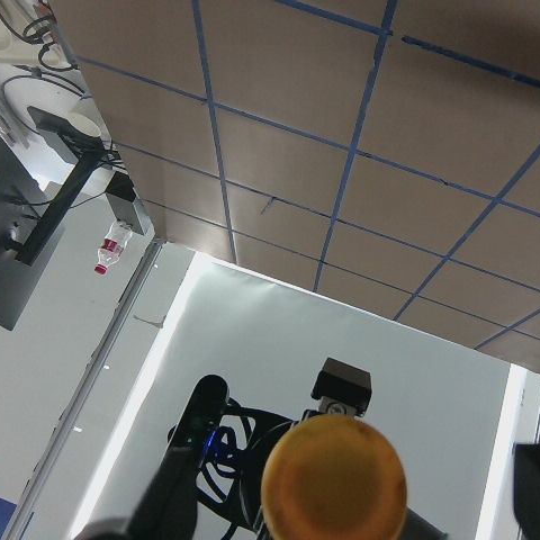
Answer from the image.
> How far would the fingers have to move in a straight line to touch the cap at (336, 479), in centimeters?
I estimate 0.8 cm.
